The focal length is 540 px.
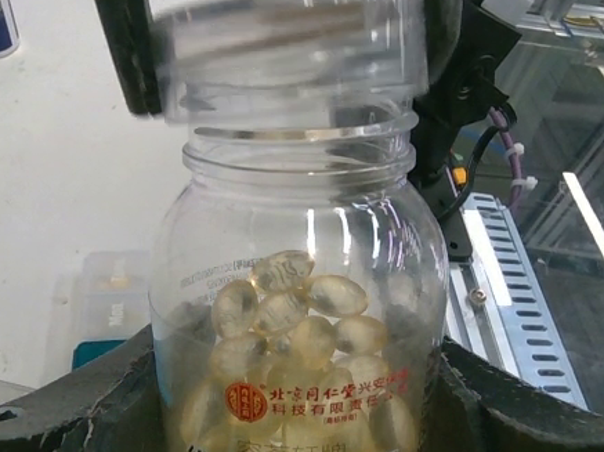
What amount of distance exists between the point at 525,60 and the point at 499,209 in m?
0.245

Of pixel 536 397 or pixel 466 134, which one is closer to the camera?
pixel 536 397

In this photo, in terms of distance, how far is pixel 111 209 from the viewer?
1.172 feet

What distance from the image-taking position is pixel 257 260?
71 millimetres

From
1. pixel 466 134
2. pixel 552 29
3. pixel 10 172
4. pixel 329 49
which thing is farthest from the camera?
pixel 552 29

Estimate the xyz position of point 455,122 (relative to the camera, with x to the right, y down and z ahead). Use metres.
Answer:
(0.100, -0.067, 0.357)

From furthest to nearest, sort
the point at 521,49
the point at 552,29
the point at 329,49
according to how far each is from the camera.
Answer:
the point at 552,29
the point at 521,49
the point at 329,49

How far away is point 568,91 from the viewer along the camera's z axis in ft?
1.833

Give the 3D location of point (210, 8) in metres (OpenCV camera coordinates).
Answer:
(-0.011, -0.025, 0.064)

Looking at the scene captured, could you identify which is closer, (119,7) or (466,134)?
(119,7)

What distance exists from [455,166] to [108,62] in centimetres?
30.0

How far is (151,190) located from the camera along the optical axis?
374 millimetres

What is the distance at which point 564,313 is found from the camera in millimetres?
368

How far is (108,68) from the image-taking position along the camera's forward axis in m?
0.454

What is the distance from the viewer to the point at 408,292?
79mm

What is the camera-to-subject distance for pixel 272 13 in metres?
0.063

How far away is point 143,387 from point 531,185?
1.365ft

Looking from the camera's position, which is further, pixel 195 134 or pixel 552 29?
pixel 552 29

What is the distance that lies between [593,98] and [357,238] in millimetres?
581

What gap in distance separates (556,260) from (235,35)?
0.391 metres

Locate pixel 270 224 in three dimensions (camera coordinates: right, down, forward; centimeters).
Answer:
(-0.4, 0.0, 7.2)

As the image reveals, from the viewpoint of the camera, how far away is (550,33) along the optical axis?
2.090 ft

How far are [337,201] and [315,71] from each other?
0.017 metres
